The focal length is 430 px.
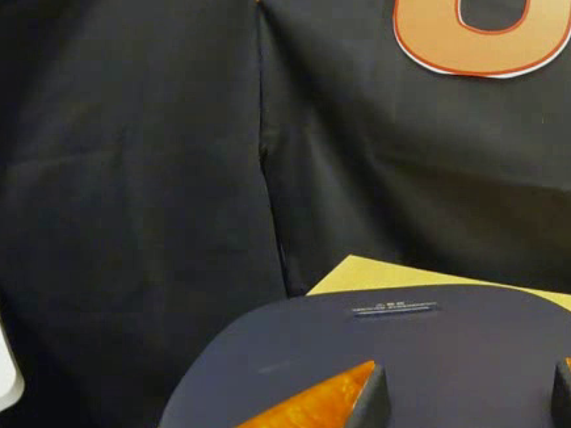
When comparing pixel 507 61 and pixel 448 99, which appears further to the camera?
pixel 448 99

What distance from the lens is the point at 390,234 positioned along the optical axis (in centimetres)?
71.4

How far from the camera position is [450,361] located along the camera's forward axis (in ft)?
0.519

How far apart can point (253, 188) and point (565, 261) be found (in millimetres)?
607

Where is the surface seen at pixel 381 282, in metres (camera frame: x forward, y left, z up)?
(0.654, -0.151, -0.127)

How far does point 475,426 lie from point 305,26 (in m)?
0.740

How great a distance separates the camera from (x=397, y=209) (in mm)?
669

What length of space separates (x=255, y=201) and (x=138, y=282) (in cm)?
31.4

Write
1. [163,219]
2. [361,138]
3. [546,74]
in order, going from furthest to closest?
[163,219] → [361,138] → [546,74]

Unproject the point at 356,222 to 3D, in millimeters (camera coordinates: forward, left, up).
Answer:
(778, -134, -18)

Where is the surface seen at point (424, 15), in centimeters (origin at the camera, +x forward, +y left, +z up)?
(54.5, -18.3, 34.7)

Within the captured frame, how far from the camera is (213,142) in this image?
2.621 ft

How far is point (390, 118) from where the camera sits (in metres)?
0.618

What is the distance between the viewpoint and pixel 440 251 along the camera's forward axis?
0.638 meters

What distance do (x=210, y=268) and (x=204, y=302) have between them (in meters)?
0.088

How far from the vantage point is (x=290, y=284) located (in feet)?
3.200

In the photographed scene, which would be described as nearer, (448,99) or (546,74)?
(546,74)

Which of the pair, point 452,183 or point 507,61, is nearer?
point 507,61

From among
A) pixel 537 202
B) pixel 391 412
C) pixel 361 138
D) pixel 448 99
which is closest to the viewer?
pixel 391 412

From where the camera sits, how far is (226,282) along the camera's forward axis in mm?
895

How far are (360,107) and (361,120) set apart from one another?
2.5cm

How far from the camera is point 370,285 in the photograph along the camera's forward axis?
2.139 feet

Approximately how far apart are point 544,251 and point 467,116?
0.254 metres
